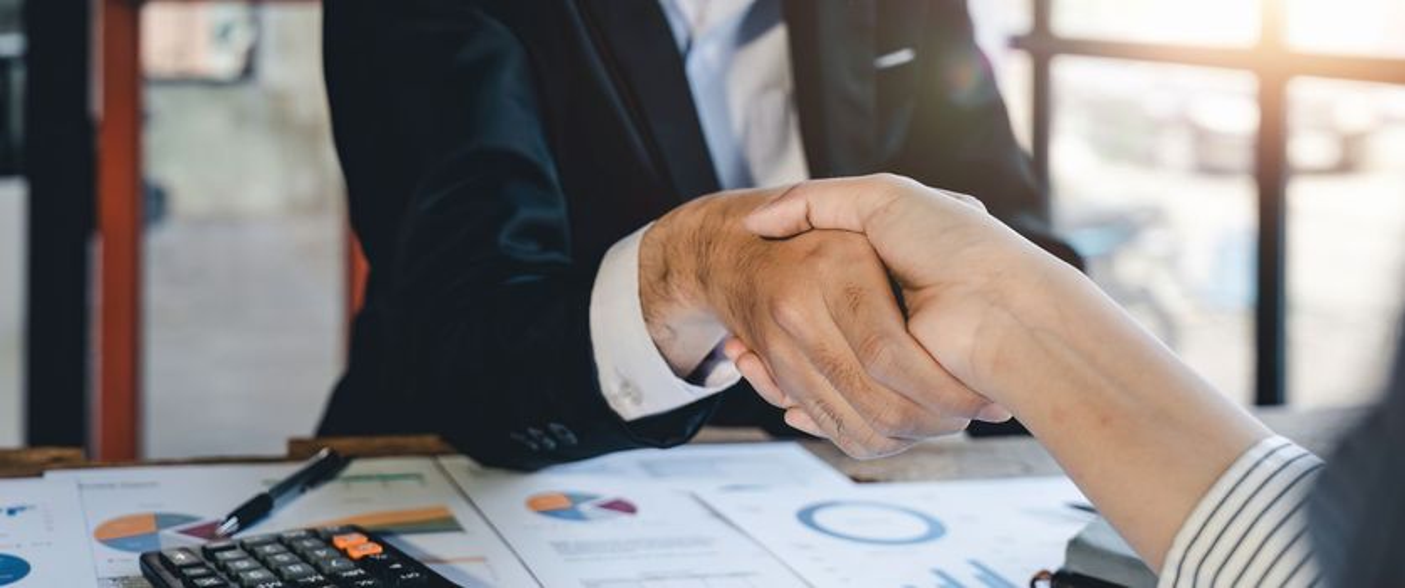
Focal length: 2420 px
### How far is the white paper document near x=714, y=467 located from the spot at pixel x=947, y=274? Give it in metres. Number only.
0.32

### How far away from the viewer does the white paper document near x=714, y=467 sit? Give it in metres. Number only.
1.27

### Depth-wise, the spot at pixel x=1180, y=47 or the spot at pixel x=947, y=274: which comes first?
spot at pixel x=947, y=274

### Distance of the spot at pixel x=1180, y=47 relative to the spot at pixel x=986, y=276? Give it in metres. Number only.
0.90

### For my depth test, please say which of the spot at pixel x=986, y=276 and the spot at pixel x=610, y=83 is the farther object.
spot at pixel x=610, y=83

